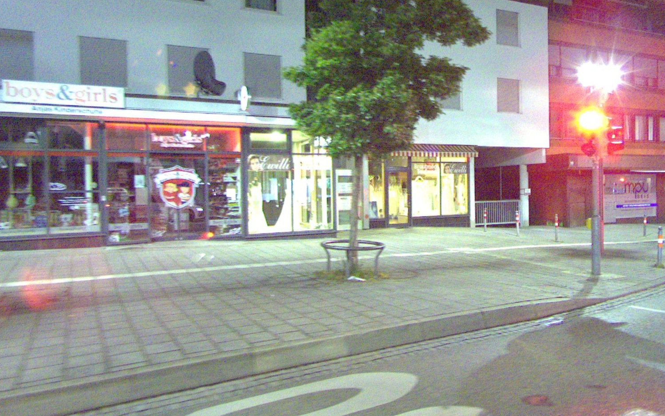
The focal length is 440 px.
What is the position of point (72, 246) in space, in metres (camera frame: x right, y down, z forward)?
(-5.96, 0.85, 10.18)

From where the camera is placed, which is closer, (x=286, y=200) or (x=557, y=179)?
(x=286, y=200)

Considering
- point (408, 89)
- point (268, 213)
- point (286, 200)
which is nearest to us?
point (408, 89)

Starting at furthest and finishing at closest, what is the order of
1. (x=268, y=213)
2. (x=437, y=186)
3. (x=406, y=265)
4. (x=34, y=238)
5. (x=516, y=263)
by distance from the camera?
(x=437, y=186), (x=268, y=213), (x=34, y=238), (x=516, y=263), (x=406, y=265)

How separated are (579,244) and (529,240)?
4.62 ft

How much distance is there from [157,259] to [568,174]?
20.6 meters

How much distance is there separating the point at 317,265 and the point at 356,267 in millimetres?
876

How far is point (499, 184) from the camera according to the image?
24.9 m

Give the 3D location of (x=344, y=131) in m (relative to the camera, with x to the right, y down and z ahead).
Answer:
(0.19, -1.20, 7.12)

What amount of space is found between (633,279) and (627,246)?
20.3ft

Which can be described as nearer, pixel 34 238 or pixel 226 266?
pixel 226 266

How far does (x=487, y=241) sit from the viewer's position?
520 inches

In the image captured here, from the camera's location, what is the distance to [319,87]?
24.0ft

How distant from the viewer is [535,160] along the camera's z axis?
2088 centimetres

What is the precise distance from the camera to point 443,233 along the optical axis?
587 inches

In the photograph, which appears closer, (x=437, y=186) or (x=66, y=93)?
(x=66, y=93)

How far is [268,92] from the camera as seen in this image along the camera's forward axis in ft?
51.1

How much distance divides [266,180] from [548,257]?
933cm

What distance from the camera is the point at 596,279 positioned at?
8.10 m

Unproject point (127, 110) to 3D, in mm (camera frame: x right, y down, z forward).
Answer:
(-4851, -2208, 10357)

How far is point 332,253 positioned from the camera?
10.1 metres

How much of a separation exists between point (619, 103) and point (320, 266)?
23.2m

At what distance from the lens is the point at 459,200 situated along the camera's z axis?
19.3 metres
